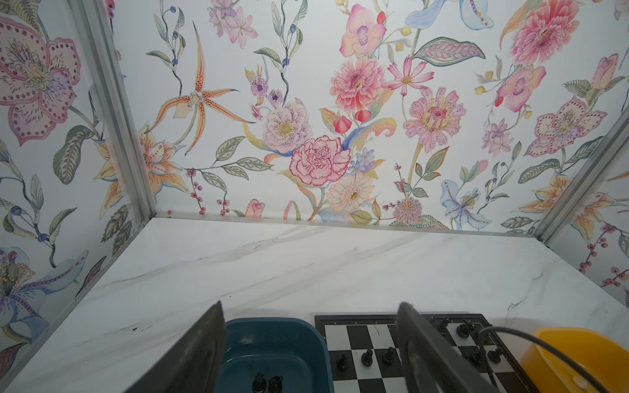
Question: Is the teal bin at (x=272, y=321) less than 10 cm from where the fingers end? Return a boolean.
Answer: False

